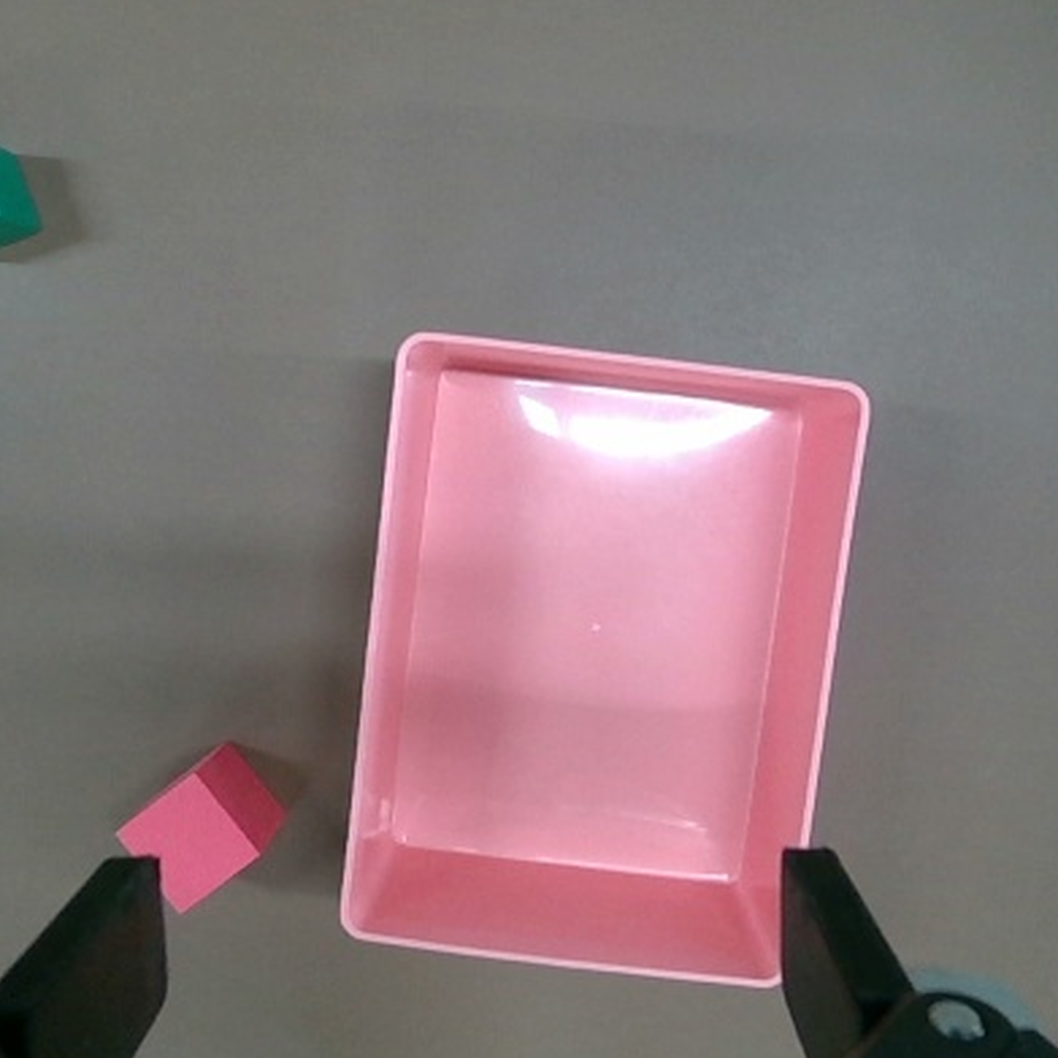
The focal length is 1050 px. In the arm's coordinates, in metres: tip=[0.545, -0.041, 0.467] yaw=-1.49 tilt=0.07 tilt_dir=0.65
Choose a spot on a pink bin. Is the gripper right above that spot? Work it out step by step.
Pink bin: at (823, 621)
Where the gripper would land: (548, 545)
Error right in the image ≈ 0.146 m
Error up in the image ≈ -0.031 m
Image right, in the arm's axes = (cos(yaw), sin(yaw)) = (cos(-1.49), sin(-1.49)) = (0.081, -0.997)
Image up, in the arm's axes = (-sin(yaw), cos(yaw)) = (0.997, 0.081)
Move = error right * image right + error up * image up = 0.146 * (0.081, -0.997) + (-0.031) * (0.997, 0.081) = (-0.019, -0.148) m
Target = tip + move = (0.545, -0.041) + (-0.019, -0.148) = (0.526, -0.189) m
Length of the move = sqrt((-0.019)^2 + (-0.148)^2) = 0.149 m
Lined up (within 0.02 m)? 0.149 >= 0.02, so no
